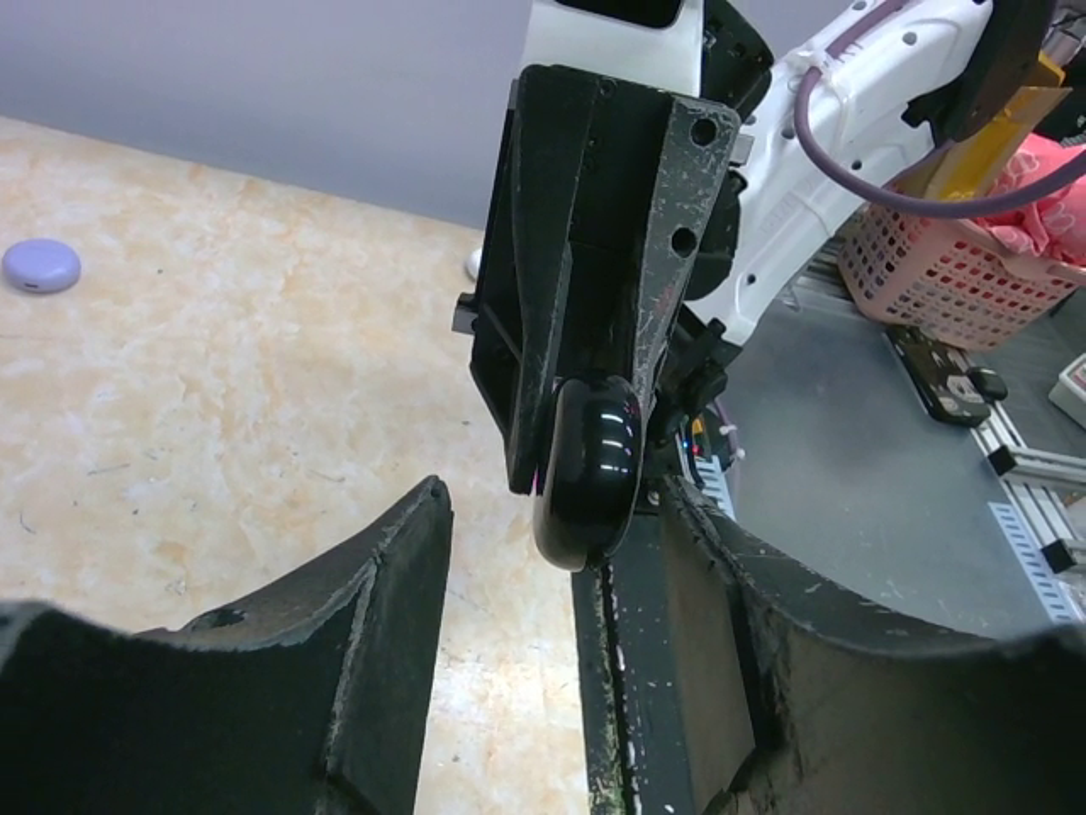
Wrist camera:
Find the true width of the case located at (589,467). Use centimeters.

The real width of the case located at (589,467) is roughly 2.0 cm.

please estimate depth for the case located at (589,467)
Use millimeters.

The distance between the lens and the case located at (589,467) is 140 mm.

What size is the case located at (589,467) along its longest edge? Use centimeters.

End to end, the case located at (589,467) spans about 4.5 cm.

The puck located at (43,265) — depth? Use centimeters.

The puck located at (43,265) is at a depth of 50.7 cm.

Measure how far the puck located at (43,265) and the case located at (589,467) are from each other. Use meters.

The puck located at (43,265) and the case located at (589,467) sit about 0.557 m from each other.

